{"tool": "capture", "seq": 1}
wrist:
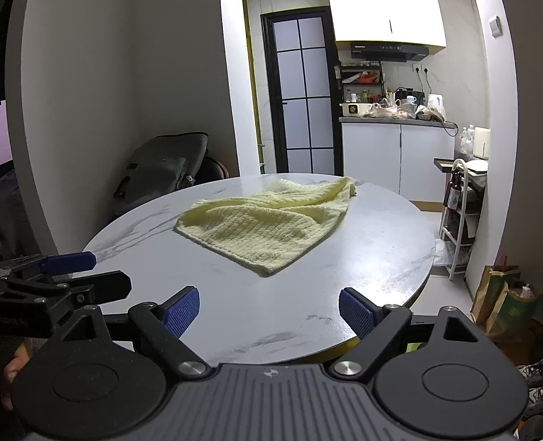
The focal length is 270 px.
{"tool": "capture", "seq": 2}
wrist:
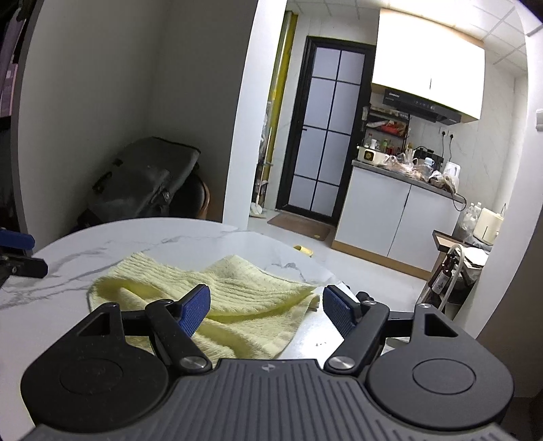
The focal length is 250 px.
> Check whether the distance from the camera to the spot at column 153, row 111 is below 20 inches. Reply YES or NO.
NO.
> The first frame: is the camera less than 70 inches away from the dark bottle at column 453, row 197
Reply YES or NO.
YES.
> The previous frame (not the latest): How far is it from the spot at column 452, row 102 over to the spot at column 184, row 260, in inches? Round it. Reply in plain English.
Close to 109 inches.
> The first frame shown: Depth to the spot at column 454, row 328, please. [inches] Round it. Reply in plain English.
Somewhere near 3 inches.
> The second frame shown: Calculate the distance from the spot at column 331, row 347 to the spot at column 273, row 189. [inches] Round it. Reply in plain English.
~100 inches
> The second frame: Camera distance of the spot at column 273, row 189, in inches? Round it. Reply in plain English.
Depth: 108 inches.
